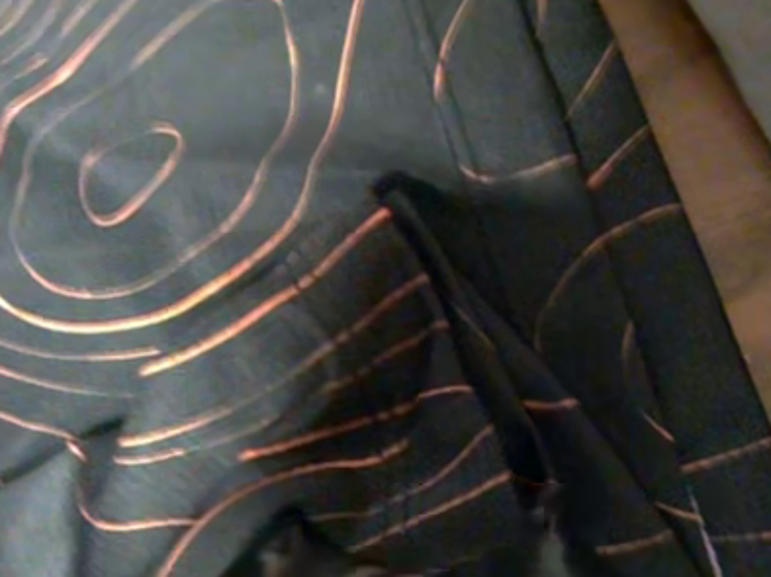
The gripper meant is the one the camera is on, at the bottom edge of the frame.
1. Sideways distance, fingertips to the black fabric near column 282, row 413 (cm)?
2.4 cm left.
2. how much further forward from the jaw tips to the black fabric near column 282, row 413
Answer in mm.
Around 28 mm.
